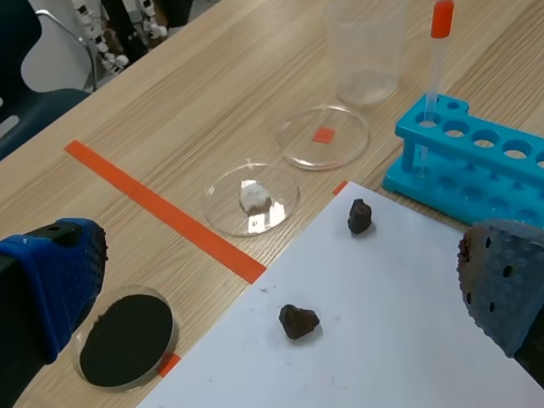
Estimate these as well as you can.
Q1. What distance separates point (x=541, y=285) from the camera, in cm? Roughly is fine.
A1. Close to 9 cm.

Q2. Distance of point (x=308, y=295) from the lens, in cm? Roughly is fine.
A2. Roughly 35 cm from the viewpoint.

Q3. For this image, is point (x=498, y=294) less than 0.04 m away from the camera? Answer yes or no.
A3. No

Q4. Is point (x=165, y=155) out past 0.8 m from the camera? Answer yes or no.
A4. No

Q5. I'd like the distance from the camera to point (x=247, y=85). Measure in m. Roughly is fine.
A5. Around 0.56 m.

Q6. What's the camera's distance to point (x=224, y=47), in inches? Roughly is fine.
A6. Close to 25 in.

